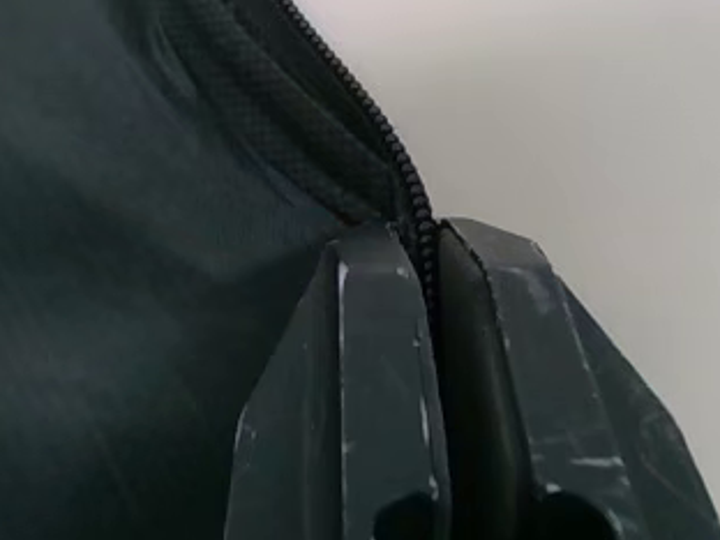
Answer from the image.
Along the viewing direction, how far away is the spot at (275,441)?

6.6 cm

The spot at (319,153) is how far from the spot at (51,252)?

3.2 cm

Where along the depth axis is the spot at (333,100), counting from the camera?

10.5 cm

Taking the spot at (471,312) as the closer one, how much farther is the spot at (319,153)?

2.8 cm

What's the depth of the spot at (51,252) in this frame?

10.0 cm

